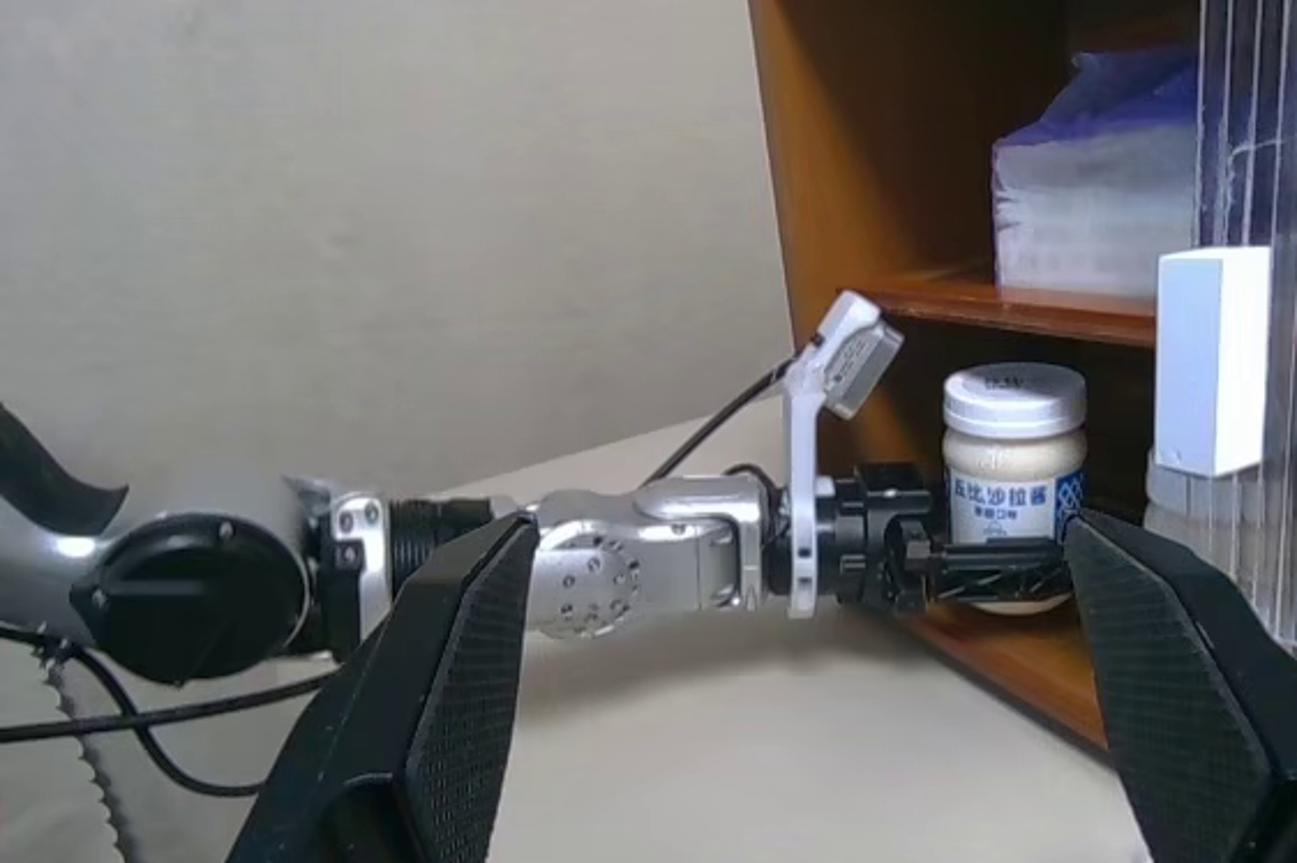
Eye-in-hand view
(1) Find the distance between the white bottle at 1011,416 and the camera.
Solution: Around 34.7 cm
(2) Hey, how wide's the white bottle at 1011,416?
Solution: Around 5.4 cm
